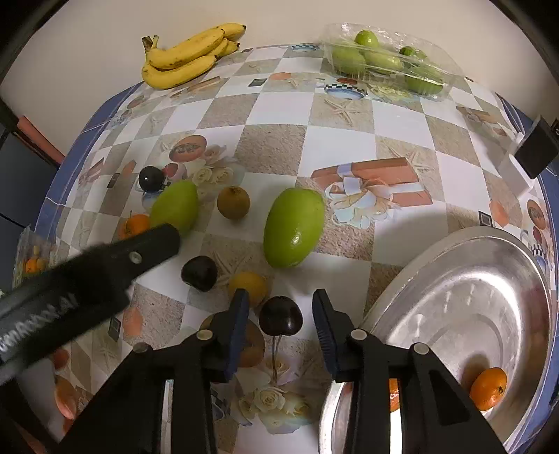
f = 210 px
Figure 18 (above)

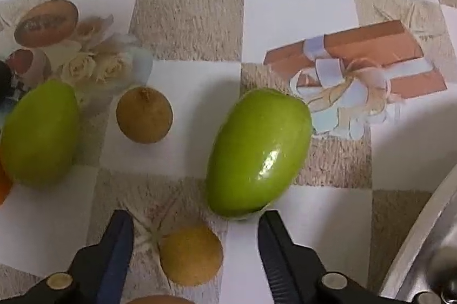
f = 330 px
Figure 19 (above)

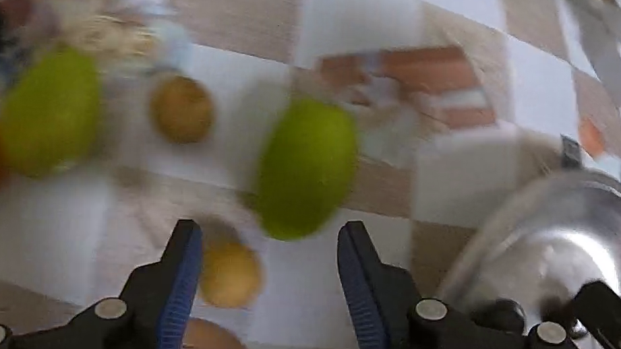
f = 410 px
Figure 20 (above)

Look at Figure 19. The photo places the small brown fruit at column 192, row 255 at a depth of 12cm.
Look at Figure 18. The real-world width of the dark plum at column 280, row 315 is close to 3cm.
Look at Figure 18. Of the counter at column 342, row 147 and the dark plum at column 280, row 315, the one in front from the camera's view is the dark plum.
